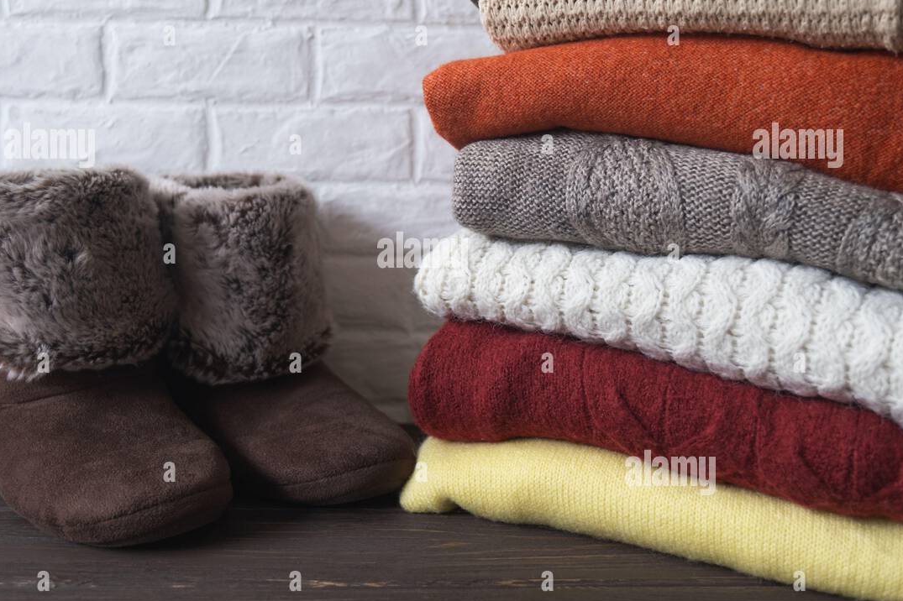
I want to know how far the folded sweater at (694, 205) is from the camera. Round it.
70 cm
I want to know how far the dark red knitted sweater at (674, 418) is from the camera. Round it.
72 cm
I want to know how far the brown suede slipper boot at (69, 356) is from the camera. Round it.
78 cm
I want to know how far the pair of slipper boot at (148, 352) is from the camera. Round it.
81 cm
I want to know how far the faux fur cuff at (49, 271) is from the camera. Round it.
77 cm
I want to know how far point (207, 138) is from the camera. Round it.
94 cm
